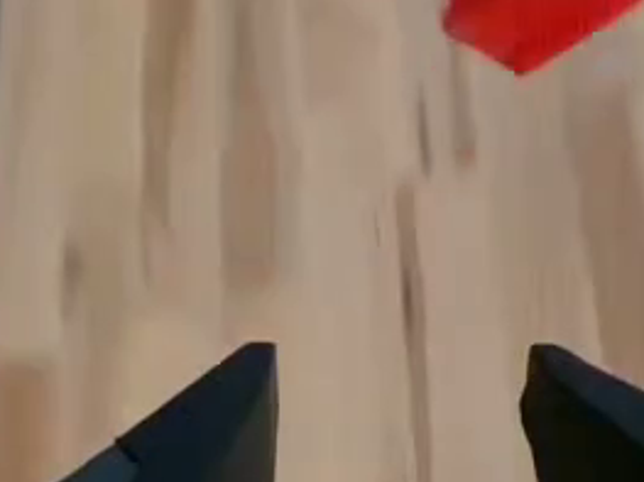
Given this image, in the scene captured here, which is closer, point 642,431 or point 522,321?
point 642,431

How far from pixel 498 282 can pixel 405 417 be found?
7.7cm

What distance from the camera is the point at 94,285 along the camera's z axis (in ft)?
1.360

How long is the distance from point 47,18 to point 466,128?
0.261 m

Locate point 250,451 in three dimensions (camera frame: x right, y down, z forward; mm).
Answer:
(-7, 22, 83)

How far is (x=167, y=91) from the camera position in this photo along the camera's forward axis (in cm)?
44.2

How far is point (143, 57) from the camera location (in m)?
0.452

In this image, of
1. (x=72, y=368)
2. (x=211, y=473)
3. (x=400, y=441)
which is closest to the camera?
(x=211, y=473)

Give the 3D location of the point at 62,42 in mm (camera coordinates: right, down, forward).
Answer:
(-153, -117, 467)

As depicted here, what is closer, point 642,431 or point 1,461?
point 642,431

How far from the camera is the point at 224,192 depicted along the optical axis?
0.416 m

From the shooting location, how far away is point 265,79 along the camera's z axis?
1.415 ft

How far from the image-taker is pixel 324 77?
0.424m

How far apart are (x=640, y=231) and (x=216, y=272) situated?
206 mm

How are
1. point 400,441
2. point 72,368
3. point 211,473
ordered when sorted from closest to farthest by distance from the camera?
point 211,473 → point 400,441 → point 72,368

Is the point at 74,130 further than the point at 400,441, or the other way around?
the point at 74,130

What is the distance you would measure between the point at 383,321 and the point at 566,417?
11.40 inches

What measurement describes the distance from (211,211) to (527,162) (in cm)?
16.3

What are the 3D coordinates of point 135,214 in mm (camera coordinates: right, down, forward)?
(-99, -14, 423)

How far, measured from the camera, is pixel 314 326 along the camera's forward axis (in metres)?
0.384

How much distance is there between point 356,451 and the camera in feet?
1.187

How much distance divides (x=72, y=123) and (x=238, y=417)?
40.0cm

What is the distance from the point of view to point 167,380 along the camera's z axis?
0.391 meters
